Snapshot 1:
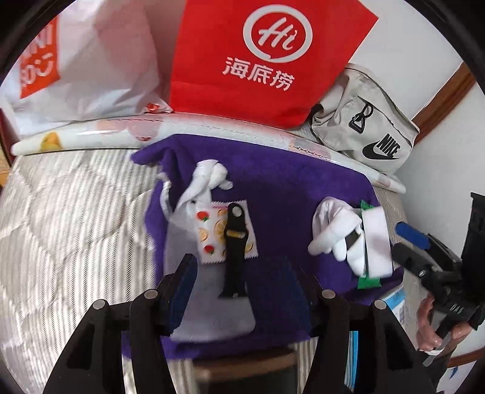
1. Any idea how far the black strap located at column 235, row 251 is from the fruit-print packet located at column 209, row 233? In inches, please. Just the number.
1.2
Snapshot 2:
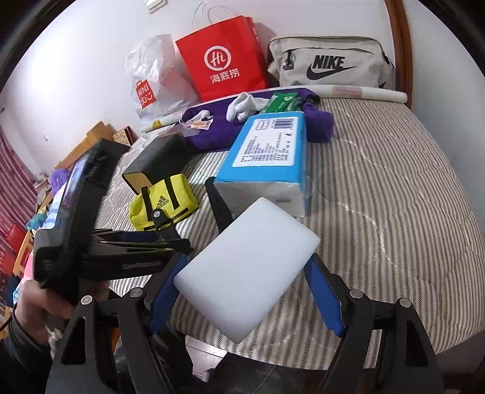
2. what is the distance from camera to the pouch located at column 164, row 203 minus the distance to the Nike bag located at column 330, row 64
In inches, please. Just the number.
-3.2
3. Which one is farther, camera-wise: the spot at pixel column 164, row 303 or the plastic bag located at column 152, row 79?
plastic bag located at column 152, row 79
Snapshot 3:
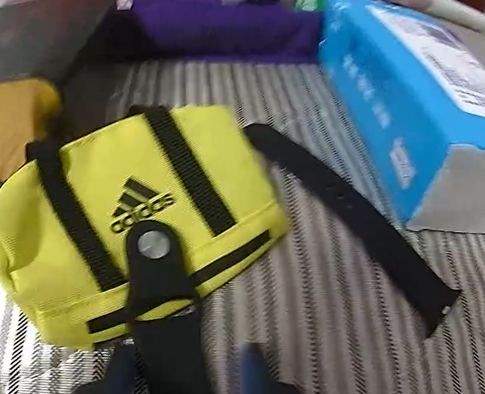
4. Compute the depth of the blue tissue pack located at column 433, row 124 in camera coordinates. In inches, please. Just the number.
5.1
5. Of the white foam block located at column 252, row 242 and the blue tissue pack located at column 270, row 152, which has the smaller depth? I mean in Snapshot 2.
white foam block
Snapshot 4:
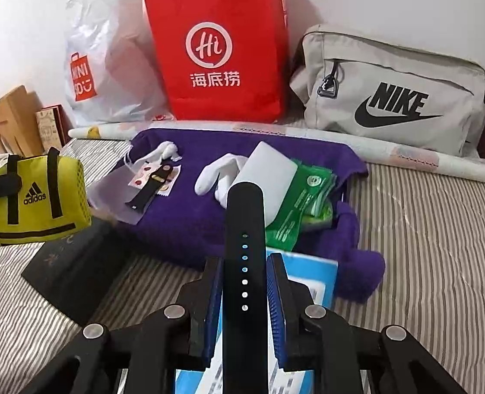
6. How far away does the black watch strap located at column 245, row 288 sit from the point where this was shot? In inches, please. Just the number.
4.4
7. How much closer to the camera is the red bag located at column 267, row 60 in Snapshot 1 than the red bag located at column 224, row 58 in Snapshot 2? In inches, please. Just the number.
9.6
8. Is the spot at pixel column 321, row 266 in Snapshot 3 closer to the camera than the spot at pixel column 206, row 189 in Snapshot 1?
Yes.
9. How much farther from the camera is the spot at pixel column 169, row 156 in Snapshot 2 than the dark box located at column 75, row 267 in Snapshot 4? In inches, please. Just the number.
3.3
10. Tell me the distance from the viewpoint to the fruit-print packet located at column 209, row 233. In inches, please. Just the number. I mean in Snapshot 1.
6.6
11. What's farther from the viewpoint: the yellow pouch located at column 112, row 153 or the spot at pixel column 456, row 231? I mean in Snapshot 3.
spot at pixel column 456, row 231
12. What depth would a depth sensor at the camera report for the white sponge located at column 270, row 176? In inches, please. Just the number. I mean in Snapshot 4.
10.4
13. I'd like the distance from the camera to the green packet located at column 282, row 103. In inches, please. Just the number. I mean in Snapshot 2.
12.9
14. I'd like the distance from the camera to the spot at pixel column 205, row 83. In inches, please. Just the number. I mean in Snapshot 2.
19.8
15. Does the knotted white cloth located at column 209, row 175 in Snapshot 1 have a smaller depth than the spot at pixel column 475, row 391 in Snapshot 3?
No.
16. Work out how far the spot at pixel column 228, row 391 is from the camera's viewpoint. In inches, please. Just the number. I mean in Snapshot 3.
4.3
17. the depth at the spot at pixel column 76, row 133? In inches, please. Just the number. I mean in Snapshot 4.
20.9
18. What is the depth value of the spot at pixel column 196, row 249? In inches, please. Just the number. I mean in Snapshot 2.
8.5
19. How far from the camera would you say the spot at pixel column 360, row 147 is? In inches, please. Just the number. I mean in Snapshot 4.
14.2
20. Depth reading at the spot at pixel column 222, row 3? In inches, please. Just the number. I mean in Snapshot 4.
13.2
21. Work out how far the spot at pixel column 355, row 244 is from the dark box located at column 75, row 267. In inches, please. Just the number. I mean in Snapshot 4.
11.0
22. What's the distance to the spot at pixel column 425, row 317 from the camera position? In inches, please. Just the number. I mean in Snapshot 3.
5.4
